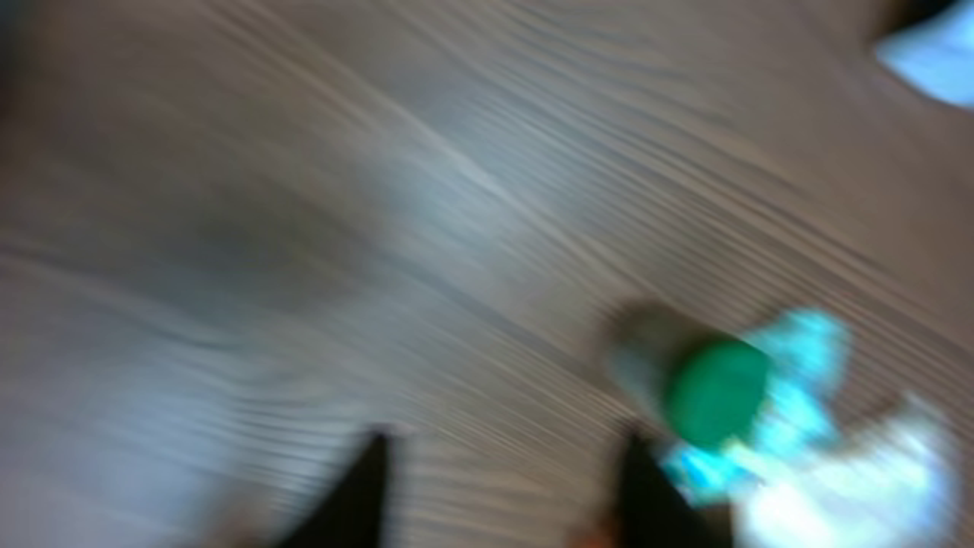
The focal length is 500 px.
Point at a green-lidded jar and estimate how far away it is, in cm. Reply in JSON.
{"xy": [691, 373], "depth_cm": 26.4}
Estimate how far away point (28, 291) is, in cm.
24.7
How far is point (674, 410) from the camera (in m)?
0.267
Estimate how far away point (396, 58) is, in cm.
26.6
